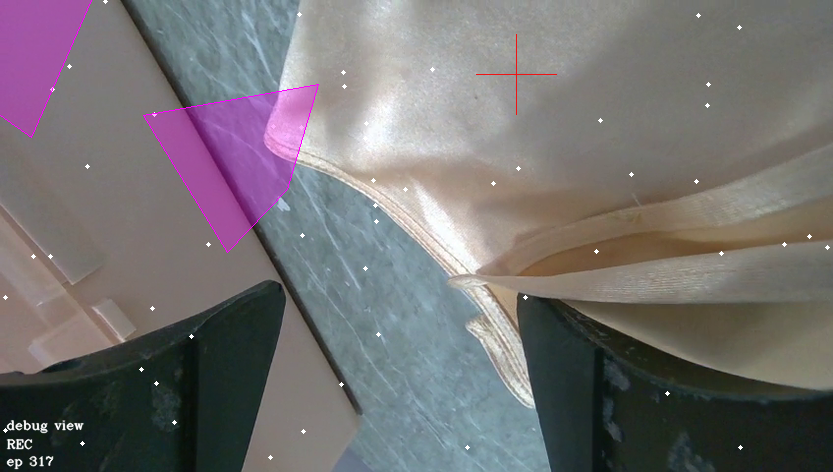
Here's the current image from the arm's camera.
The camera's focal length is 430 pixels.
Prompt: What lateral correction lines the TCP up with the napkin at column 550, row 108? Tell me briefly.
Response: Looks like 4.3 cm right.

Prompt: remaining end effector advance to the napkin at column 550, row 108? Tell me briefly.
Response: Close to 2.1 cm.

